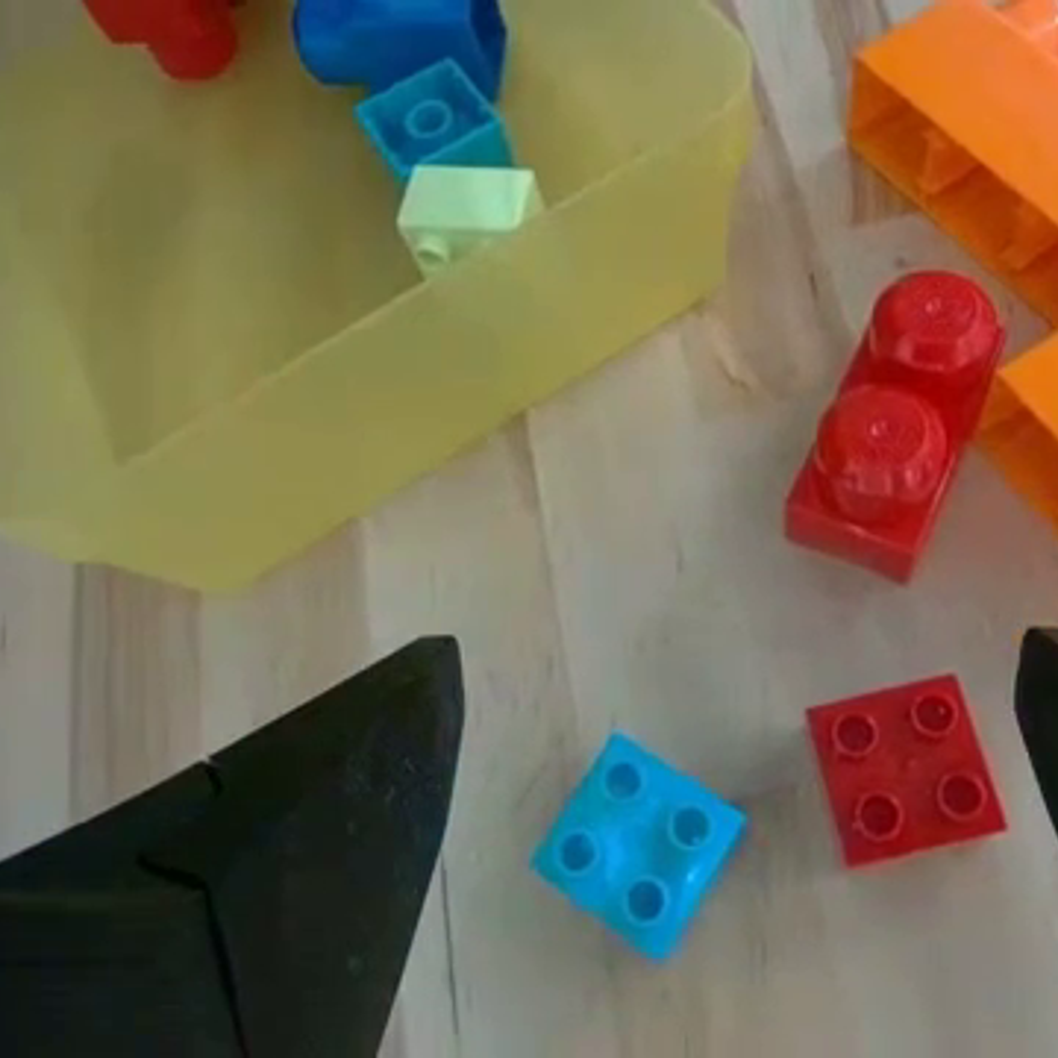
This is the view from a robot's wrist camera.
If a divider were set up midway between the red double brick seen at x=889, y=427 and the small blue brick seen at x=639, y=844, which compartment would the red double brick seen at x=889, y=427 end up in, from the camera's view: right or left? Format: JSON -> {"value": "right"}
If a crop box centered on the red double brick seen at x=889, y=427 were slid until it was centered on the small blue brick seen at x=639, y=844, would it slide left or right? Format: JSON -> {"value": "left"}
